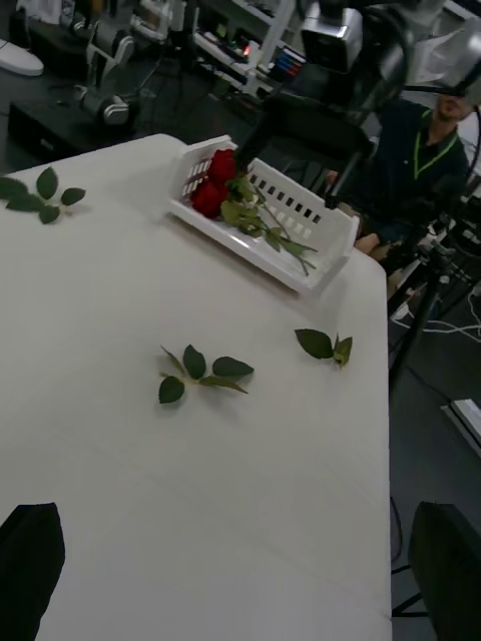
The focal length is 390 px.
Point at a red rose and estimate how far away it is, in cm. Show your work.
Position in the image: (207, 198)
Edges: (194, 191), (221, 204)
Apparent size = sqrt((221 - 194)^2 + (204 - 191)^2) = 30 px
True size: about 6.4 cm
Depth = focal length * true size / apparent size = 390 * 6.4 / 30 = 83.2 cm
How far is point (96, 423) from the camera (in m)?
0.40
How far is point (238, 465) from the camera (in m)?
0.44
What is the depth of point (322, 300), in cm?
79.8
